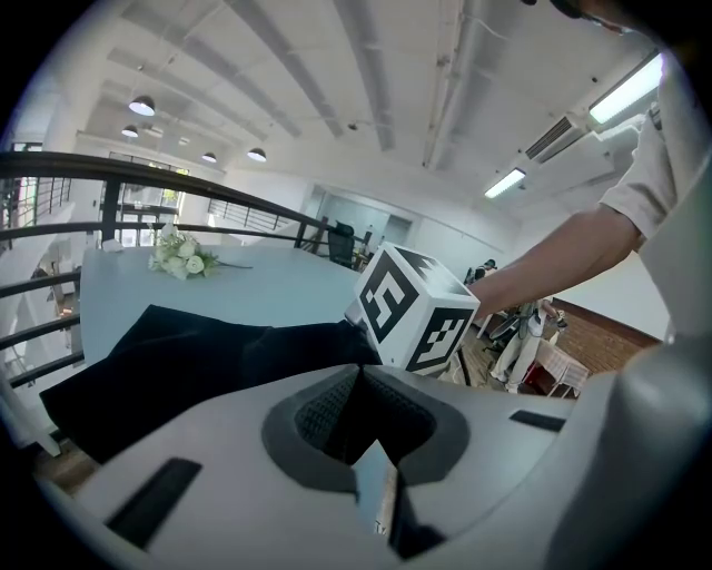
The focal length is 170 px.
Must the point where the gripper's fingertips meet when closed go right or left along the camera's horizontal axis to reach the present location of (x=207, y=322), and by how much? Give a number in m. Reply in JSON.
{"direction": "left", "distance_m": 0.242}

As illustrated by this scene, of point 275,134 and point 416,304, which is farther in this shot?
point 275,134

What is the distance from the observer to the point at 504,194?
2.895 meters

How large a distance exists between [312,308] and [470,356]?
2896 millimetres

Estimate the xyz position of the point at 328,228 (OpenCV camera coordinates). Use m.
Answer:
(-0.364, -0.654, 2.001)

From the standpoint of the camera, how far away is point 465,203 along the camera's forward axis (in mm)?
3679

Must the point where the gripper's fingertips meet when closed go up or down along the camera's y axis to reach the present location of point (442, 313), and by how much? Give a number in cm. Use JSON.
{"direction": "up", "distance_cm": 3.5}

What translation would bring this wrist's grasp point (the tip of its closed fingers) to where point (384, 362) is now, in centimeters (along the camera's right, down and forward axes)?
(1.0, 0.3, 0.0)

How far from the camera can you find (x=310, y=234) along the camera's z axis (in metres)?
4.083

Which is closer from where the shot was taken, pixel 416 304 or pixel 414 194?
pixel 416 304

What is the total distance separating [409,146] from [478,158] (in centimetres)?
164.2

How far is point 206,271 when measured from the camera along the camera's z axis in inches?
13.77

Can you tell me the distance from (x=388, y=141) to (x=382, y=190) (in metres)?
1.305

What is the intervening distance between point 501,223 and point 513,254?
877 mm

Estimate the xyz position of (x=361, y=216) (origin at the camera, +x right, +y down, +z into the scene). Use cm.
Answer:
(9.5, -229.5, 567.8)

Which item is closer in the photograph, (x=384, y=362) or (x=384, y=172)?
(x=384, y=362)

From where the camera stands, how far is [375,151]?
3.995m

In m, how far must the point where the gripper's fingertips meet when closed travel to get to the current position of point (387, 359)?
0.012

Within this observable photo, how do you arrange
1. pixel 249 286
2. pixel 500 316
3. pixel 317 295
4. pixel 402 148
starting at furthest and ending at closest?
pixel 402 148, pixel 500 316, pixel 317 295, pixel 249 286

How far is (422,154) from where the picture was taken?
134.68 inches

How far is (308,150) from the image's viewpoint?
4.405 m

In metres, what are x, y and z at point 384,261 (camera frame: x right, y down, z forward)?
(0.020, -0.016, 0.126)

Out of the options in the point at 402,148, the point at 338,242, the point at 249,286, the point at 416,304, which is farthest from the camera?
the point at 402,148

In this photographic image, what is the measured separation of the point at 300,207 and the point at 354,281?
4774 mm

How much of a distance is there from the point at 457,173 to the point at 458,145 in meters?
0.994

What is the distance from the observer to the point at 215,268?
16.04 inches

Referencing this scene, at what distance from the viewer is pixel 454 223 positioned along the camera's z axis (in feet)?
12.578
